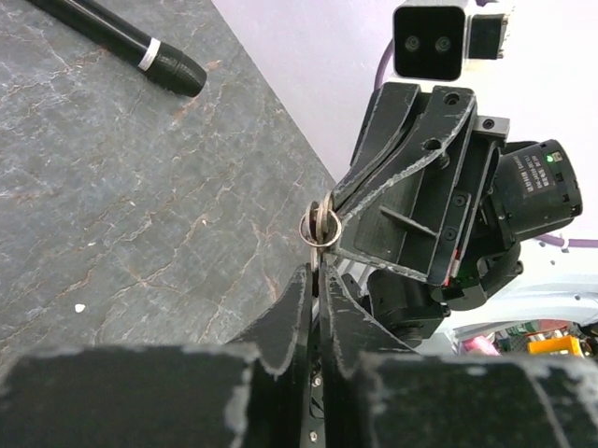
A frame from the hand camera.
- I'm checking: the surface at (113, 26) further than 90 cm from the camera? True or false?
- false
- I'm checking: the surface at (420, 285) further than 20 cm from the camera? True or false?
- true
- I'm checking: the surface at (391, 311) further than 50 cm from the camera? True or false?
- false
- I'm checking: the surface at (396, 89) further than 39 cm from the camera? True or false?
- false
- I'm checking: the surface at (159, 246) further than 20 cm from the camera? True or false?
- true
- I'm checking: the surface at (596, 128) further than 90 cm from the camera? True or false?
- false
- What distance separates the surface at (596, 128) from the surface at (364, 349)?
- roughly 66 cm
